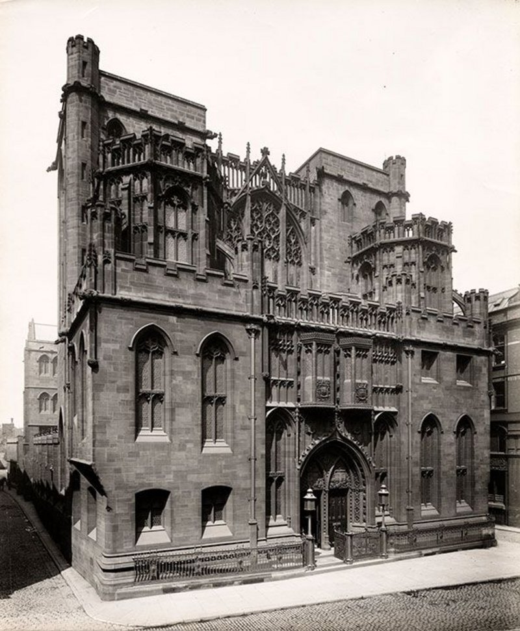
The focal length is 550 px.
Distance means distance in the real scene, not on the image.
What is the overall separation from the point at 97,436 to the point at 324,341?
1006 centimetres

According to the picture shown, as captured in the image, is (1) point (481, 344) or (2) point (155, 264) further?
(1) point (481, 344)

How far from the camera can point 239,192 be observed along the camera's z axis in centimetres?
2944

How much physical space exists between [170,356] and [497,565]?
50.9ft

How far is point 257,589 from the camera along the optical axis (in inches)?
719

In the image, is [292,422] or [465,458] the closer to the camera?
[292,422]

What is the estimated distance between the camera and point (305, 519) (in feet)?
76.4

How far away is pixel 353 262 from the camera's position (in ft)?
106

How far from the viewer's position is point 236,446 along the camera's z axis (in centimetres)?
2066

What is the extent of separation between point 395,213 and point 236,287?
58.2 feet

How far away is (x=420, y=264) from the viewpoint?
94.5 ft

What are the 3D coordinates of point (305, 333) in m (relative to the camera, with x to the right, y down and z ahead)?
(1.94, 0.74, 23.28)

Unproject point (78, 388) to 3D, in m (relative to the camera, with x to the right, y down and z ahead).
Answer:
(-7.22, 2.92, 21.86)

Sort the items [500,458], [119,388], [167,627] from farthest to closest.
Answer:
[500,458], [119,388], [167,627]

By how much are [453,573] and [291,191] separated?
2092 cm

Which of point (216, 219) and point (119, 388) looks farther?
point (216, 219)

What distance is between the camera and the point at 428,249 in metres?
29.4

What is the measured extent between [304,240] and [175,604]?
819 inches

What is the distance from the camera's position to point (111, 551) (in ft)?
58.0

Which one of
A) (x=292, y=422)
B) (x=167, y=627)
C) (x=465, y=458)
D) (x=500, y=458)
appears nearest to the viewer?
(x=167, y=627)

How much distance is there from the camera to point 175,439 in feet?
63.6

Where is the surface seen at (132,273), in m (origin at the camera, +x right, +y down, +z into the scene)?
(-4.44, -1.48, 19.23)

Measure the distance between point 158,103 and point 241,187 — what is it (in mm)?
5990
